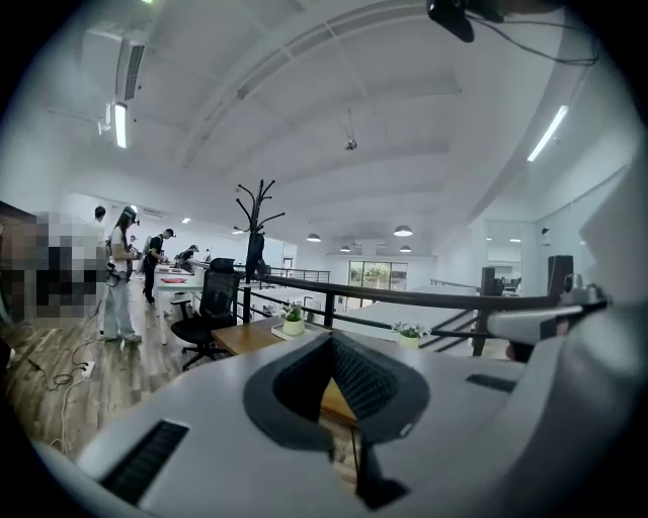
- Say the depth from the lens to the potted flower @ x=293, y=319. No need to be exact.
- 3 feet.
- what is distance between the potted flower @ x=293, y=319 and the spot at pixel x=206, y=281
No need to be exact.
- 5 feet.
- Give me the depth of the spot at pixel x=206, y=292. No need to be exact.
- 5 feet.
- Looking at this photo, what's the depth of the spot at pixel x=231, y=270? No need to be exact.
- 5 feet.
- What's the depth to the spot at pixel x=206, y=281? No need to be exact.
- 5 feet.
